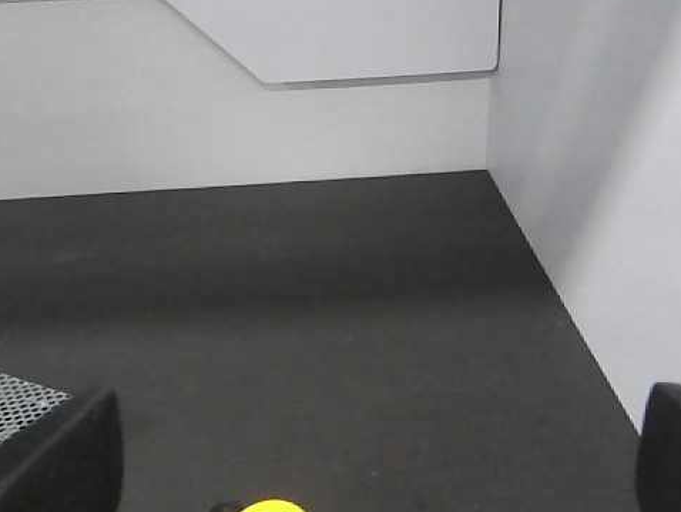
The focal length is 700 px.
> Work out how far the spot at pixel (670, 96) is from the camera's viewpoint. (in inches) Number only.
15.0
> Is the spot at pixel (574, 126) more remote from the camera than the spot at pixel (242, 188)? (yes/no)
No.
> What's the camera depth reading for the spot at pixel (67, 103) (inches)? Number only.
32.2
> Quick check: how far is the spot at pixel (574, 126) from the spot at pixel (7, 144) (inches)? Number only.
25.3
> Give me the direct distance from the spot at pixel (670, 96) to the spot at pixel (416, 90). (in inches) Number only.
18.0
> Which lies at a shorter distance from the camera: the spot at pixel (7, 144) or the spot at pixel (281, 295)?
spot at pixel (281, 295)
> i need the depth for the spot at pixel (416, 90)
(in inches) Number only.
32.2
